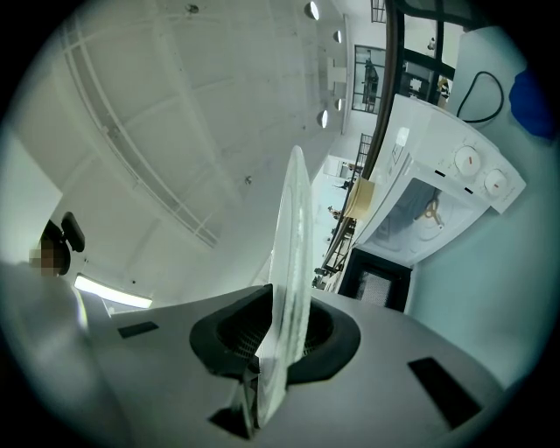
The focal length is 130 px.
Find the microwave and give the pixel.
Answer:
[433, 206]

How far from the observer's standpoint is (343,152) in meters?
4.626

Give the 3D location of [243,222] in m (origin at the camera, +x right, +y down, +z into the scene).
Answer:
(-0.910, 0.038, 3.201)

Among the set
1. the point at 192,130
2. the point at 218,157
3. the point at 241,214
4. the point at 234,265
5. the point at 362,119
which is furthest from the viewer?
the point at 362,119

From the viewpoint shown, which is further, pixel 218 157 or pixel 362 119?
pixel 362 119

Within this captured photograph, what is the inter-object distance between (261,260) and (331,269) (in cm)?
145.3

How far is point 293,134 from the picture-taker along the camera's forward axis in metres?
3.622

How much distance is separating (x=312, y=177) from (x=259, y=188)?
5.638ft

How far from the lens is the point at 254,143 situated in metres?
2.820

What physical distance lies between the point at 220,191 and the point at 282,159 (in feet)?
7.148

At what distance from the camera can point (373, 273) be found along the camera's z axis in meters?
0.363

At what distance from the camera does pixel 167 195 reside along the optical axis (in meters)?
1.730

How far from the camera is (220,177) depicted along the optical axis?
254.4 centimetres

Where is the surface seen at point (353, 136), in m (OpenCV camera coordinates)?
(3.039, -3.528, 4.573)

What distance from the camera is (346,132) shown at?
466.3cm

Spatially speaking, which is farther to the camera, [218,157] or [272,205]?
[272,205]

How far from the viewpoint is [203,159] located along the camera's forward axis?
208.0 centimetres

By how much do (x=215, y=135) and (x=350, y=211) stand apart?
267.9cm
